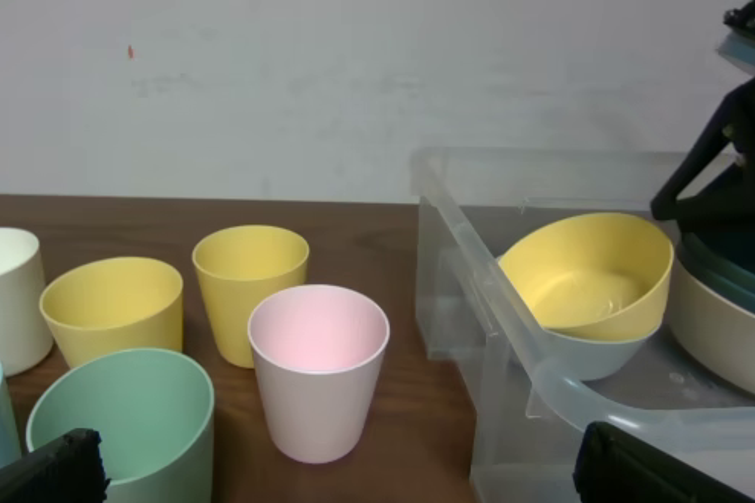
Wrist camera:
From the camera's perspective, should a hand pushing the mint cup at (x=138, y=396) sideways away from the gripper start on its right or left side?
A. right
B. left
A. right
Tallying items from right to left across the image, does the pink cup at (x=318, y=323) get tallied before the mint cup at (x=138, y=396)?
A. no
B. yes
B. yes
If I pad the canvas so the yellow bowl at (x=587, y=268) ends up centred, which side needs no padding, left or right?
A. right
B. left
B. left
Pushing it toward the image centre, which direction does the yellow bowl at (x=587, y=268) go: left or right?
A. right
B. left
B. left
